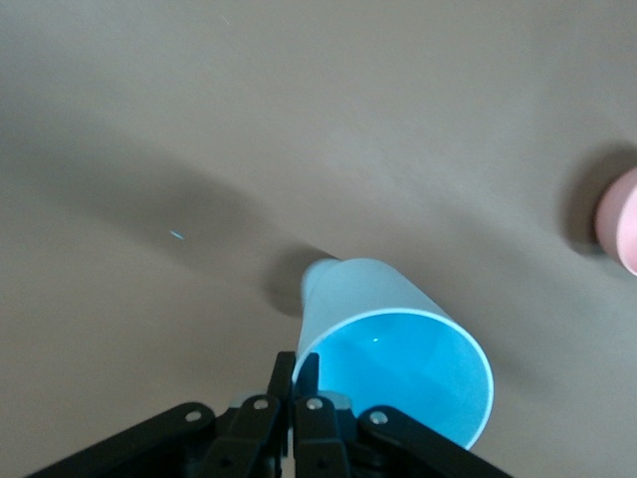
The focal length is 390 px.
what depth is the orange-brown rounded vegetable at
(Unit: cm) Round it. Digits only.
not in view
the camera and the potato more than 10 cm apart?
potato not visible
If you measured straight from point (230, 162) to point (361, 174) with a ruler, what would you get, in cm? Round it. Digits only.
13
